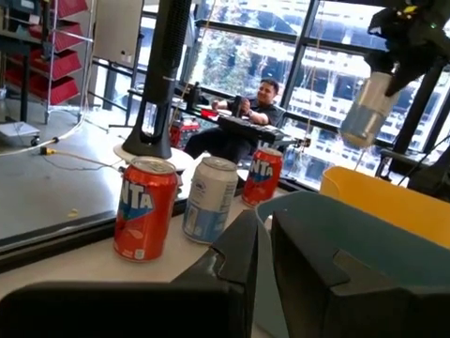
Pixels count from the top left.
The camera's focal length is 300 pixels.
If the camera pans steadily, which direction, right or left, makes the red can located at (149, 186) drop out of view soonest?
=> right
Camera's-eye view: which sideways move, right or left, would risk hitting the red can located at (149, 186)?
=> left
